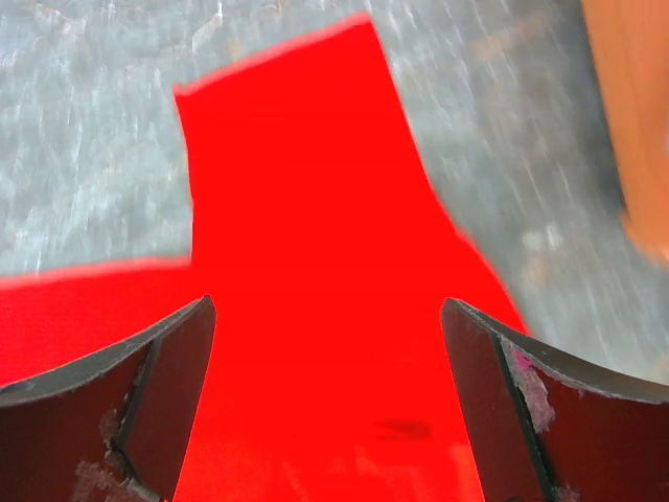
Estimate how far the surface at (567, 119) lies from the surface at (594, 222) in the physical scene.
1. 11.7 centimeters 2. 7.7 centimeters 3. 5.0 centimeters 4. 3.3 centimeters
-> 2
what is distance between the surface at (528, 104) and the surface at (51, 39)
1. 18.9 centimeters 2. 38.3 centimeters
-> 2
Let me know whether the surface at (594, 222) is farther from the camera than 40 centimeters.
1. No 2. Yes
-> 1
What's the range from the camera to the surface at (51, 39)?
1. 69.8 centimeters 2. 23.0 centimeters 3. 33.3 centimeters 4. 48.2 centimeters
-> 3
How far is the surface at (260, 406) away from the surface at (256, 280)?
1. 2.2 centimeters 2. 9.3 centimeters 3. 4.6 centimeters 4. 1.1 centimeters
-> 2
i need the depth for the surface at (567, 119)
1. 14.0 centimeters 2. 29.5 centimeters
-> 2
